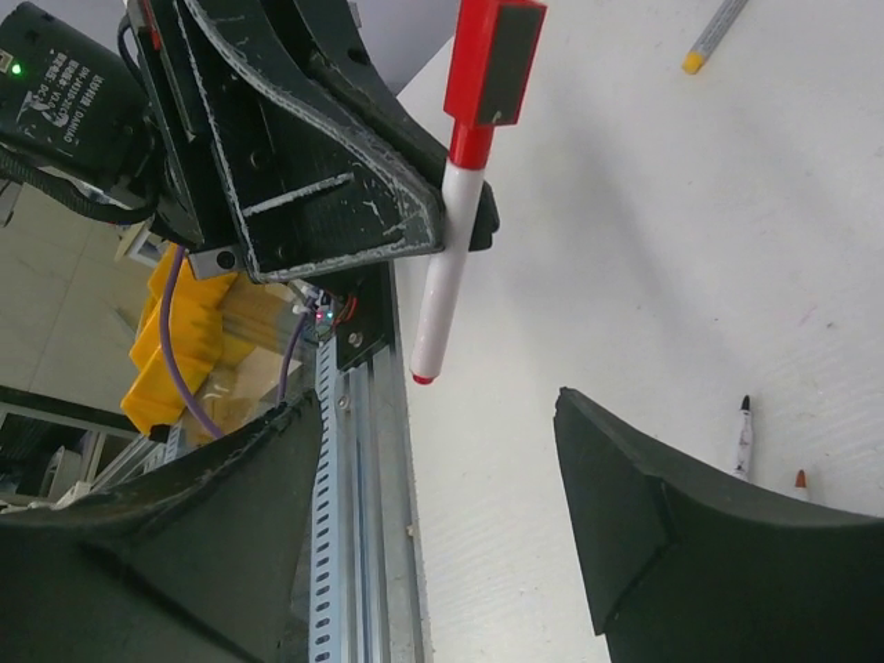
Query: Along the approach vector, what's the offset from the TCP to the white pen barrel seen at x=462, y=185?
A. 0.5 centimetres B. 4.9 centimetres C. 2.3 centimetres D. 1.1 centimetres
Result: C
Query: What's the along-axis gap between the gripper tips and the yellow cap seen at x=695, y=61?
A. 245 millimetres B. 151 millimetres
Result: A
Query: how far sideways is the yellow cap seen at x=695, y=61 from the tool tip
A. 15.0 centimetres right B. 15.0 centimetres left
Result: A
